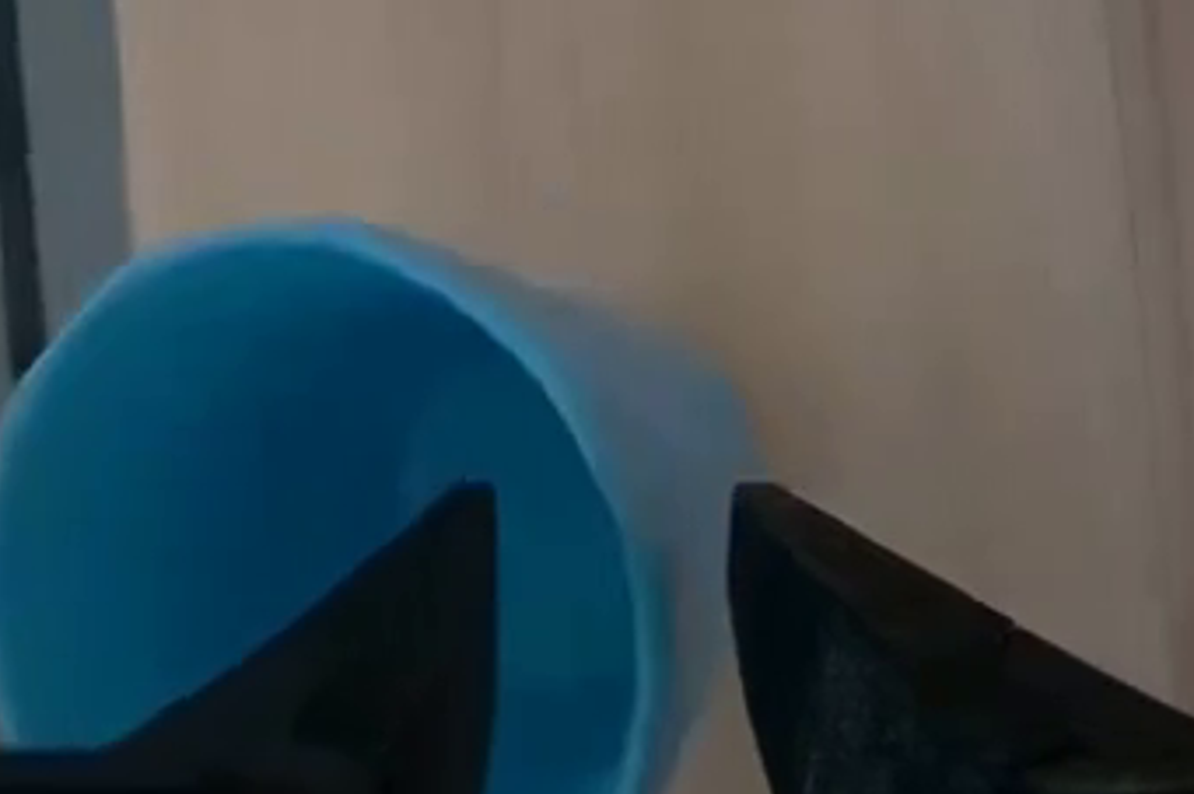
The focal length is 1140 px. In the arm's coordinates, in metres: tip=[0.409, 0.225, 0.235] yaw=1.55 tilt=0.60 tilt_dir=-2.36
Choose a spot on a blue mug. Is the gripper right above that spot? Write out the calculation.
Blue mug: pixel (306, 369)
Going straight down, the gripper lands at: (639, 542)
Offset right in the picture ≈ -0.066 m
Offset up in the picture ≈ 0.020 m
Picture right, in the arm's axes = (cos(yaw), sin(yaw)) = (cos(1.55), sin(1.55)) = (0.021, 1.000)
Picture up, in the arm's axes = (-sin(yaw), cos(yaw)) = (-1.000, 0.021)
Move = offset right * picture right + offset up * picture up = -0.066 * (0.021, 1.000) + 0.020 * (-1.000, 0.021) = (-0.021, -0.066) m
Goal = tip + move = (0.409, 0.225) + (-0.021, -0.066) = (0.388, 0.159) m
Distance to move = sqrt((-0.021)^2 + (-0.066)^2) = 0.069 m
Lined up (within 0.02 m)? 0.069 >= 0.02, so no
